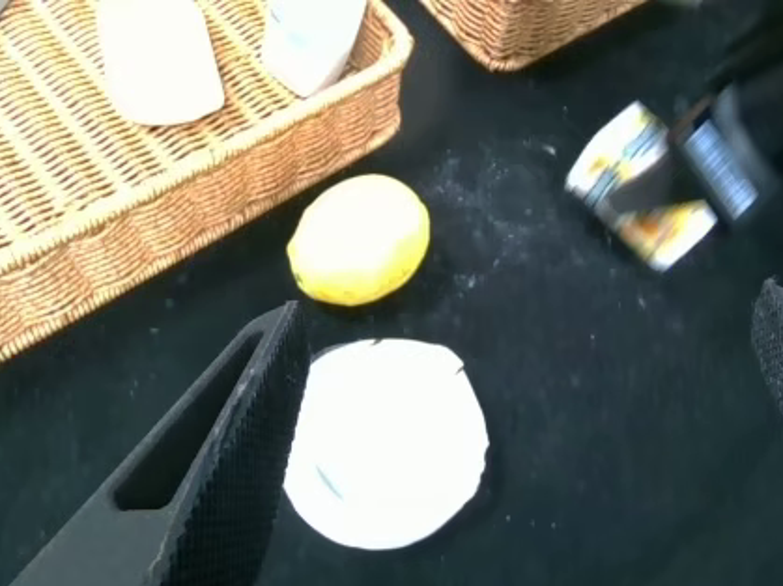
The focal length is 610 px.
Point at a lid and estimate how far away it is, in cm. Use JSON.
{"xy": [385, 445], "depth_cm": 30.2}
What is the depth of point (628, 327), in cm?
37.9
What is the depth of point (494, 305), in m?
0.368
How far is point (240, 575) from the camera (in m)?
0.086
